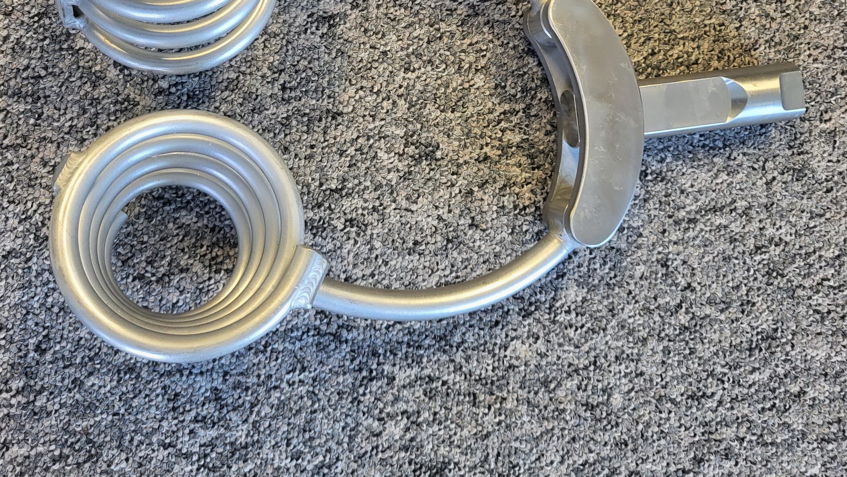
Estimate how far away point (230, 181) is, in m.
0.326
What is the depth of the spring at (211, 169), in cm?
38.3
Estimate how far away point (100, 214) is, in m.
0.326
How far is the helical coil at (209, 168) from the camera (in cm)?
38.3
